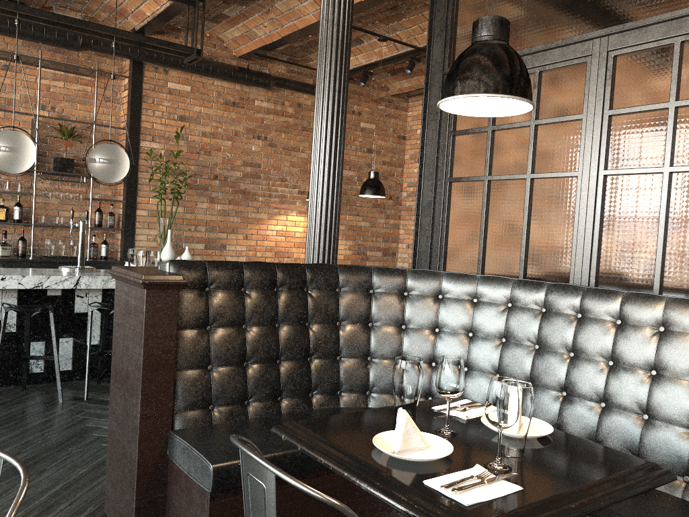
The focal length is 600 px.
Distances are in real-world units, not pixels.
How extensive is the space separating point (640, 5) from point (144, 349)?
2.81m

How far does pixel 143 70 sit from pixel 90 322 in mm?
3460

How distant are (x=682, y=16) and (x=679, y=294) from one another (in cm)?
127

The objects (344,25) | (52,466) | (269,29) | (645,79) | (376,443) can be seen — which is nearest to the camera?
(376,443)

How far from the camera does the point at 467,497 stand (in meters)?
1.42

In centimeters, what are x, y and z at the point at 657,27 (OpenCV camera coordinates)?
(148, -109, 282)

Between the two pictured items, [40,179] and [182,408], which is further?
[40,179]

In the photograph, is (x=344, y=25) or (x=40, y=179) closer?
(x=344, y=25)

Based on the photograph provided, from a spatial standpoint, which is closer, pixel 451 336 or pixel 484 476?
pixel 484 476

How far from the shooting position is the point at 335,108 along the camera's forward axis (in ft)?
11.7

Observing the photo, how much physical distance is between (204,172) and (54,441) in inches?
169

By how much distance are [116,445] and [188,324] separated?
0.65 m

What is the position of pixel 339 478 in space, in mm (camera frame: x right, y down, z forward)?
(-21, 936, 2534)

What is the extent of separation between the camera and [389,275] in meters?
3.14

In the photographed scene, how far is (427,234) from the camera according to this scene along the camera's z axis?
405 cm

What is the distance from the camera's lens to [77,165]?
22.4ft

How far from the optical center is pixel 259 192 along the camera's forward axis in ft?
25.6

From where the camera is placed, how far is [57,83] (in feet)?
21.8

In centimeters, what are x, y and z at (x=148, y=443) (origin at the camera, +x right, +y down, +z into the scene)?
(-81, 76, 246)

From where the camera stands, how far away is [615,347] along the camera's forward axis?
246 centimetres

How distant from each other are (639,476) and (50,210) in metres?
6.62

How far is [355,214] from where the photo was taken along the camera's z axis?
8.74 m

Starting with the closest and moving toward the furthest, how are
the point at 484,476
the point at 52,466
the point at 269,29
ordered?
the point at 484,476 → the point at 52,466 → the point at 269,29
